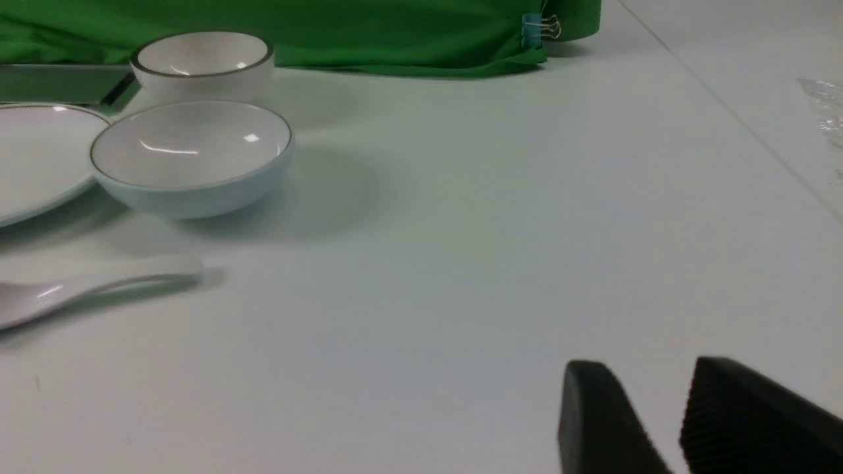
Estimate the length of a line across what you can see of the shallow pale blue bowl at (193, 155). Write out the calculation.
Physical size ≈ 12.6 cm
Edge pixels: (93, 167), (292, 153)
Size in the image = sqrt((292 - 93)^2 + (167 - 153)^2) = 199 px
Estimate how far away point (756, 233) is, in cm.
41.4
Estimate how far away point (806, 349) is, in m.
0.324
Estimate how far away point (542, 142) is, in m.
0.519
